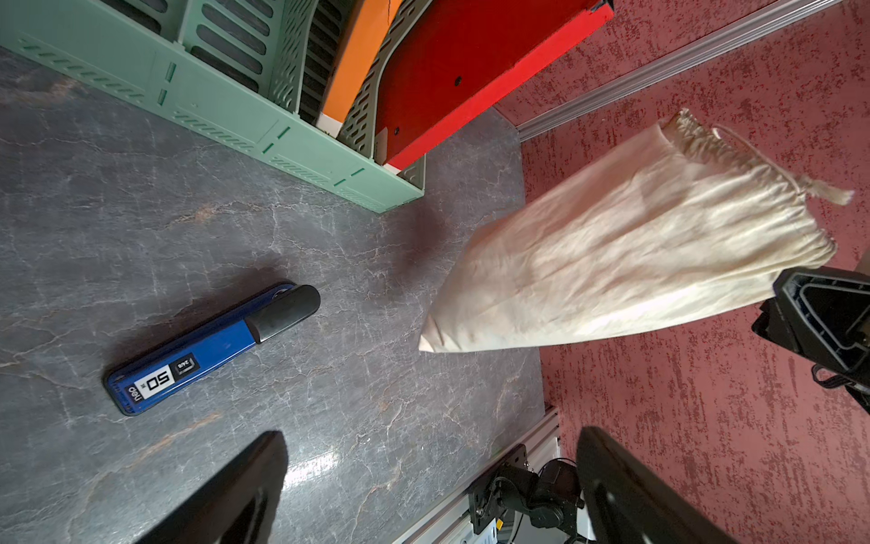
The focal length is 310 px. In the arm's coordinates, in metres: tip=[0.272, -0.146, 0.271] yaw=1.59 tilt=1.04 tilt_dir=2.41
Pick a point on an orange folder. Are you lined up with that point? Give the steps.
Orange folder: at (369, 21)
Where the gripper would land if lowered vertically: (204, 380)
Gap right in the picture ≈ 0.017 m
Gap up in the picture ≈ 0.218 m
Picture right, in the arm's axes = (cos(yaw), sin(yaw)) = (cos(1.59), sin(1.59)) = (-0.019, 1.000)
Picture up, in the arm's axes = (-sin(yaw), cos(yaw)) = (-1.000, -0.019)
Move = gap right × picture right + gap up × picture up = 0.017 × (-0.019, 1.000) + 0.218 × (-1.000, -0.019) = (-0.218, 0.013) m
Target = tip + move = (0.272, -0.146) + (-0.218, 0.013) = (0.054, -0.133) m
Length of the move = √((-0.218)² + 0.013²) = 0.218 m
Lined up (within 0.02 m)? 0.218 ≥ 0.02, so no
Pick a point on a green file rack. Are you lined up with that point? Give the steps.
Green file rack: at (258, 78)
Where the gripper would land if lowered vertically: (204, 380)
Gap right in the picture ≈ 0.009 m
Gap up in the picture ≈ 0.286 m
Picture right, in the arm's axes = (cos(yaw), sin(yaw)) = (cos(1.59), sin(1.59)) = (-0.019, 1.000)
Picture up, in the arm's axes = (-sin(yaw), cos(yaw)) = (-1.000, -0.019)
Move = gap right × picture right + gap up × picture up = 0.009 × (-0.019, 1.000) + 0.286 × (-1.000, -0.019) = (-0.286, 0.004) m
Target = tip + move = (0.272, -0.146) + (-0.286, 0.004) = (-0.014, -0.142) m
Length of the move = √((-0.286)² + 0.004²) = 0.286 m
Lined up (within 0.02 m)? 0.286 ≥ 0.02, so no
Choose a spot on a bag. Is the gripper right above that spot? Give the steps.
Bag: at (666, 236)
Where the gripper would land if lowered vertically: (204, 380)
Gap right in the picture ≈ 0.197 m
Gap up in the picture ≈ 0.098 m
Picture right, in the arm's axes = (cos(yaw), sin(yaw)) = (cos(1.59), sin(1.59)) = (-0.019, 1.000)
Picture up, in the arm's axes = (-sin(yaw), cos(yaw)) = (-1.000, -0.019)
Move = gap right × picture right + gap up × picture up = 0.197 × (-0.019, 1.000) + 0.098 × (-1.000, -0.019) = (-0.102, 0.195) m
Target = tip + move = (0.272, -0.146) + (-0.102, 0.195) = (0.170, 0.049) m
Length of the move = √((-0.102)² + 0.195²) = 0.220 m
Lined up (within 0.02 m)? 0.220 ≥ 0.02, so no
